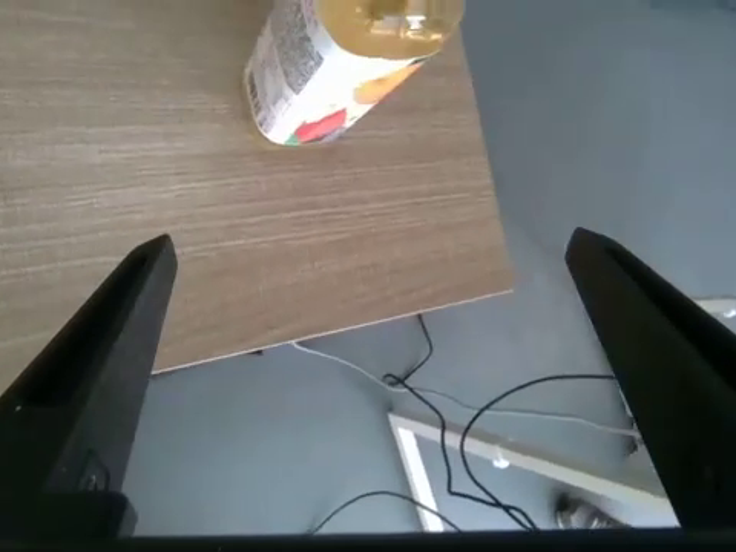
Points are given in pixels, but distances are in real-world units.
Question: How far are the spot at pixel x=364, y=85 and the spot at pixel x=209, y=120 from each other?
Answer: 117 millimetres

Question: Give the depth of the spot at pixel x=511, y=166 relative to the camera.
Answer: 1424 millimetres

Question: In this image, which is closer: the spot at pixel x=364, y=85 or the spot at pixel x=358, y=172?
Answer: The spot at pixel x=364, y=85

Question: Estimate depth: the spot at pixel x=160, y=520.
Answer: 934 millimetres

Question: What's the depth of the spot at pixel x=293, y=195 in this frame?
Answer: 312 millimetres

